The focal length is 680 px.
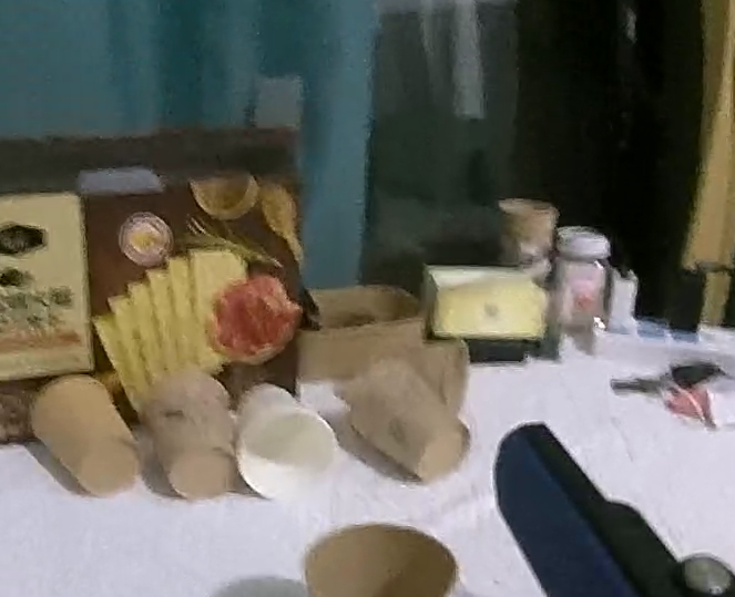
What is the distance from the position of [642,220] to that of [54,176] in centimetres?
113.6

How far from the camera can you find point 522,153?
1468 mm

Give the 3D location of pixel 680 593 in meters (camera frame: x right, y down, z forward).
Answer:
(0.042, 0.037, 0.075)

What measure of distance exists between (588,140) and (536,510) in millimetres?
1355

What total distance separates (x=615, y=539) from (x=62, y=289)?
50.2 cm

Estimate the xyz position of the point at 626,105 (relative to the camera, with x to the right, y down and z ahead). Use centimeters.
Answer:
(52.4, -35.7, 123.7)

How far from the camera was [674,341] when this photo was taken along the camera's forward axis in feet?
2.419

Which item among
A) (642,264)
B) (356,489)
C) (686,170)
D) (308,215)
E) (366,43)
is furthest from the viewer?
(642,264)

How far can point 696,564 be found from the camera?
79 mm

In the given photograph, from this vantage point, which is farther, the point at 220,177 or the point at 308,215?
the point at 308,215

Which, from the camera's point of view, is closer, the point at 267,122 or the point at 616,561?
the point at 616,561

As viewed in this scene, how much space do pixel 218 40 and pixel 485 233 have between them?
1049 mm

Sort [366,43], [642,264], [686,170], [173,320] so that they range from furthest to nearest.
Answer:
[642,264]
[686,170]
[366,43]
[173,320]

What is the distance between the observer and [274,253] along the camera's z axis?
600 millimetres

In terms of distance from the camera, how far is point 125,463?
18.83 inches

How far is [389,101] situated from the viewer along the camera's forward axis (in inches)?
62.15

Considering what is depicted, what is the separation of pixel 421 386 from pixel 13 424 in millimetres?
341

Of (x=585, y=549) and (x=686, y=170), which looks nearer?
(x=585, y=549)

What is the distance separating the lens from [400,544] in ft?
1.118

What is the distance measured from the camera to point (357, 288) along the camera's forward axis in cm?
79.7

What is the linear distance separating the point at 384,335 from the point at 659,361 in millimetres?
326

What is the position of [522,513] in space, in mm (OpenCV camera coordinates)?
(27, 35, 107)

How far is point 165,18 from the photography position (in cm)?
62.1
